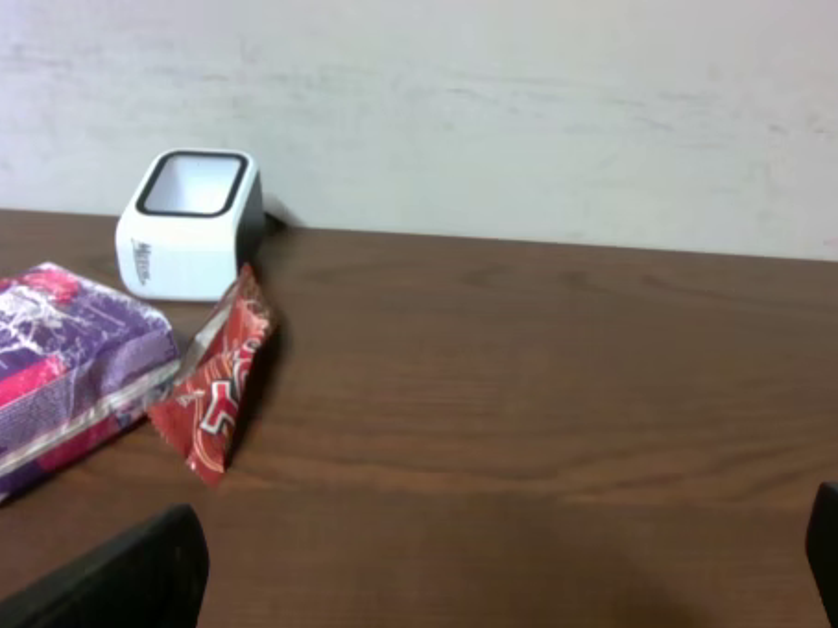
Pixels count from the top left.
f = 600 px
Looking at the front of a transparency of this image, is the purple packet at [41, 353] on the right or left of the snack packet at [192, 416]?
Left
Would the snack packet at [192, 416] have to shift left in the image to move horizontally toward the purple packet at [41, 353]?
Yes
